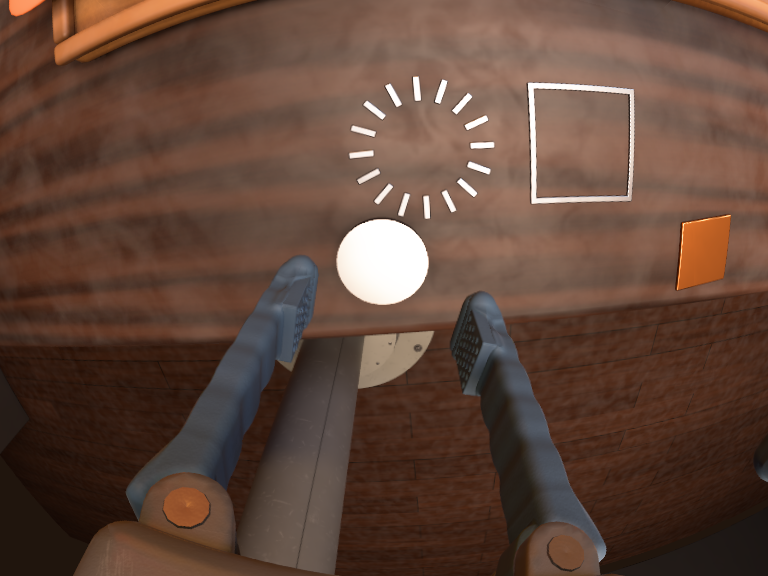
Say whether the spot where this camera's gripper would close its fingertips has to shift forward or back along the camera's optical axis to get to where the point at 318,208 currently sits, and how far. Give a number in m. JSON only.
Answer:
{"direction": "forward", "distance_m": 0.100}

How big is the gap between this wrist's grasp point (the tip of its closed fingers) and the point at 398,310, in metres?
0.134

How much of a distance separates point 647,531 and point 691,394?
1278mm

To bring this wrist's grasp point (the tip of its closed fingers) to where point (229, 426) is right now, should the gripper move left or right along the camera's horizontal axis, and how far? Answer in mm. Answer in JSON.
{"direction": "left", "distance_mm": 38}

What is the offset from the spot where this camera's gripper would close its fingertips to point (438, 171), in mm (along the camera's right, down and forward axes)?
(36, -89, 86)

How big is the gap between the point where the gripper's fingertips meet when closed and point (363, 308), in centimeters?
13.4

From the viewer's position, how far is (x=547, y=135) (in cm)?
24.7

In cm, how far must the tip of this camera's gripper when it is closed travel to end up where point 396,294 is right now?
11.9

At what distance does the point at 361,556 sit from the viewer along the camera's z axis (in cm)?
181.6

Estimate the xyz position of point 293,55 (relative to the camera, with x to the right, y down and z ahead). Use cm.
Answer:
(-6.1, -15.6, 23.0)

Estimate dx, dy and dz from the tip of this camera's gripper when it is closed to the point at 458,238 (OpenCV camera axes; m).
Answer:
(0.053, -0.045, 0.106)

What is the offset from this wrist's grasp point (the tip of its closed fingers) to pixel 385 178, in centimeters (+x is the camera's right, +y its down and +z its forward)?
(0.0, -8.4, 8.9)

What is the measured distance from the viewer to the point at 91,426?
148.8cm

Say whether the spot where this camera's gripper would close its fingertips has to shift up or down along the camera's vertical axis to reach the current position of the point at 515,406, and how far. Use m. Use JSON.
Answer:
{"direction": "down", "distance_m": 0.027}

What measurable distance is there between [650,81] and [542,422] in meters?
0.274

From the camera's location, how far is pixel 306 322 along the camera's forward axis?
171 millimetres

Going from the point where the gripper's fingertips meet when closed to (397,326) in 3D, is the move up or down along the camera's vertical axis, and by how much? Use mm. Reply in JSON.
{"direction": "down", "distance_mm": 22}

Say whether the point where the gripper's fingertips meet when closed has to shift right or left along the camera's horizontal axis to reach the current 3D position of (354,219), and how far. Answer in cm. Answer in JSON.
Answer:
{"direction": "left", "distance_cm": 2.2}

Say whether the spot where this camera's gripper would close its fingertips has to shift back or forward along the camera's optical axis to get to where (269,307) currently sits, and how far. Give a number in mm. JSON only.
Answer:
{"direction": "back", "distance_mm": 41}

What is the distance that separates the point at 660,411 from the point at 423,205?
1656 mm
